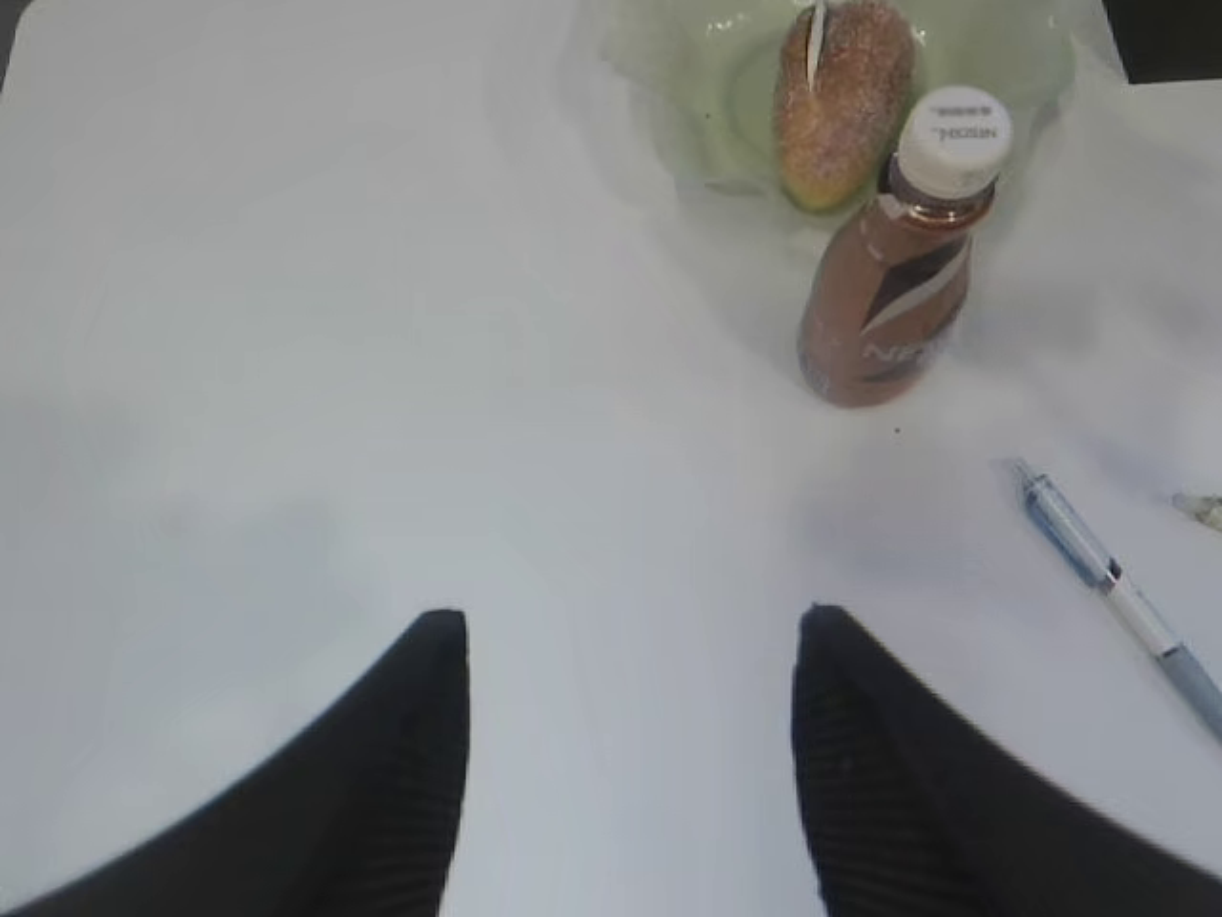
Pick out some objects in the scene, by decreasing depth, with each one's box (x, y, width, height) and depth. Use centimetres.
- green bowl: [605, 0, 468, 197]; 49.9 cm
- brown bread roll: [773, 0, 142, 210]; 42.6 cm
- pen: [1012, 460, 210, 281]; 39.8 cm
- brown plastic bottle: [798, 86, 212, 321]; 33.8 cm

